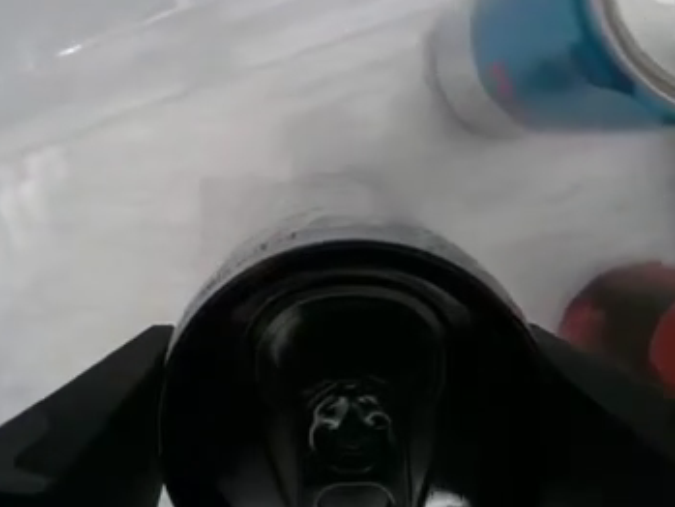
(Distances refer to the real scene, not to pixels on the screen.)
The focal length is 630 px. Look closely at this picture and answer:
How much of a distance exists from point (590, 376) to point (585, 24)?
5.5cm

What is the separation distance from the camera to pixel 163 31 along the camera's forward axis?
223 millimetres

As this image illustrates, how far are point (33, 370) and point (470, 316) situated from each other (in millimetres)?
214

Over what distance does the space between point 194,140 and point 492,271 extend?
122 mm

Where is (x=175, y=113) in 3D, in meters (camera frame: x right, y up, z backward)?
(-0.061, 0.052, -0.228)

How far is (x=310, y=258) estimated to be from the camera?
0.083 m

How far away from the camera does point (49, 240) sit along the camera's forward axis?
0.234m

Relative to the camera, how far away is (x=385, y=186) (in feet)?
0.774

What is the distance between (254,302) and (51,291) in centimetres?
18.4

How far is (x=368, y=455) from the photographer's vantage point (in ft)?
0.274

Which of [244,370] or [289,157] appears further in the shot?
[289,157]

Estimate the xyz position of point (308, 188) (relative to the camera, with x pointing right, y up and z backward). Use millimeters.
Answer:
(-12, 24, -235)

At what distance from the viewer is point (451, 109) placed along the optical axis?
0.723 feet

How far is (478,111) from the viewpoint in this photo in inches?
7.48

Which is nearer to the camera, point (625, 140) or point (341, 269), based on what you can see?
point (341, 269)

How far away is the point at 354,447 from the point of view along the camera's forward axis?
0.083m

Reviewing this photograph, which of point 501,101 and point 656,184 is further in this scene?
point 656,184
